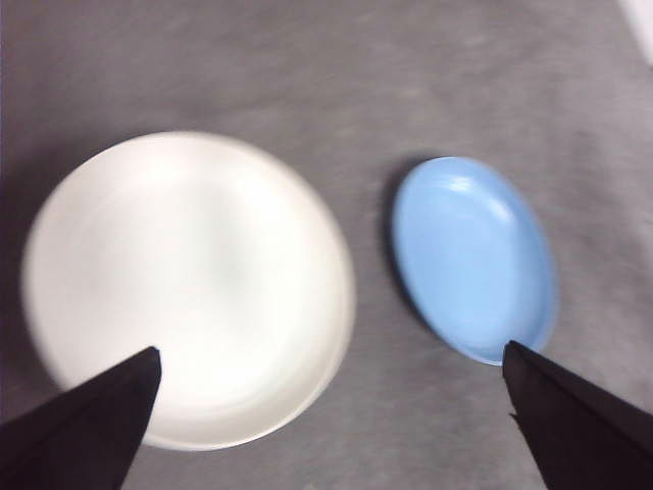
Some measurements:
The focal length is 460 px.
Seen from the camera, the spot at x=447, y=428 lies at a depth of 384 millimetres.
Comparing how far the spot at x=263, y=369 and the spot at x=402, y=406 are from the camera, the nearer is the spot at x=263, y=369.
In camera coordinates, the spot at x=355, y=289 has a depth of 373 millimetres.
The photo places the white plate near x=189, y=287 at a depth of 308 millimetres.
Going straight from the white plate near x=189, y=287 to the spot at x=293, y=304 covers 75 millimetres.
The spot at x=293, y=304 lies at roughly 338 millimetres from the camera.
